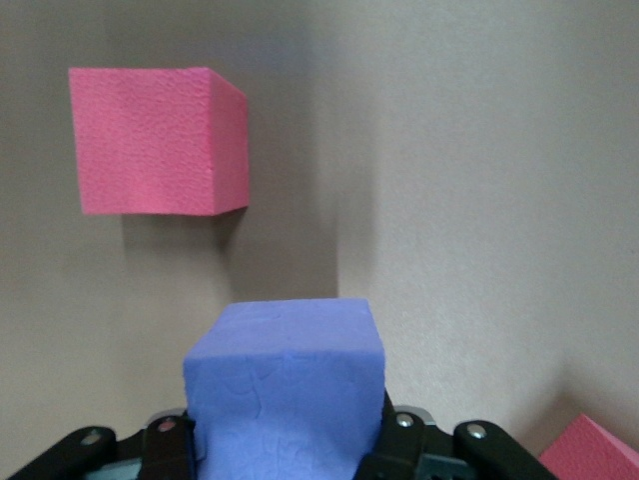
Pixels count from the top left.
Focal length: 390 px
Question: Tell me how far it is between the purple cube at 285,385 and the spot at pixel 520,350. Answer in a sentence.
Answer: The estimated distance from the spot at pixel 520,350 to the purple cube at 285,385 is 16.7 centimetres.

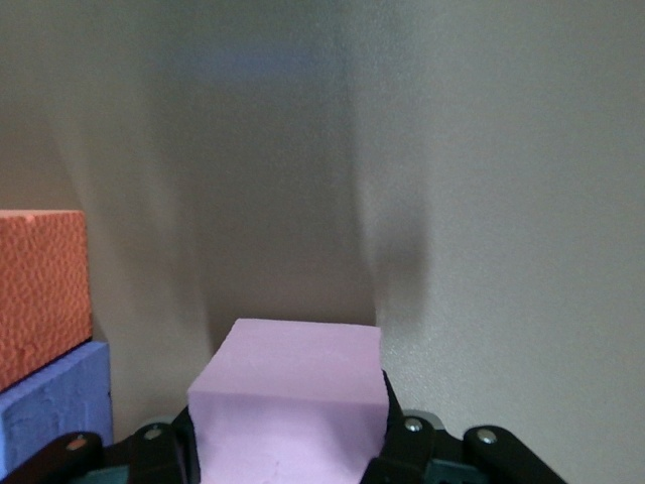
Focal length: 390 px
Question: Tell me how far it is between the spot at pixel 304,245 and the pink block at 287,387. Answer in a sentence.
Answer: The estimated distance from the pink block at 287,387 to the spot at pixel 304,245 is 7.0 centimetres.

